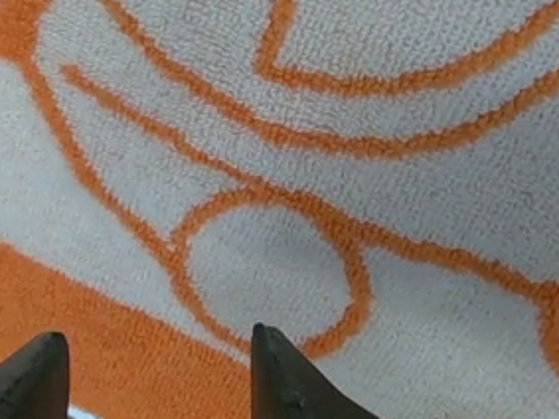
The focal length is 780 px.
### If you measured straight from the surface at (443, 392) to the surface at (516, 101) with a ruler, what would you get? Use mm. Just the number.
71

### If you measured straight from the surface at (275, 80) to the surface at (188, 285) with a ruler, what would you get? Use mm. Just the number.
58

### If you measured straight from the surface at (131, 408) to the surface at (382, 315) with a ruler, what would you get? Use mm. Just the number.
82

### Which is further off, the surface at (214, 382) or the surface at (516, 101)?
surface at (214, 382)

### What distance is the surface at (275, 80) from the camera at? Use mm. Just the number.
154

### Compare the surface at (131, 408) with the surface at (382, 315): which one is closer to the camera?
surface at (382, 315)

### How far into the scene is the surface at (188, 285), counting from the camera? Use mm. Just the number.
186

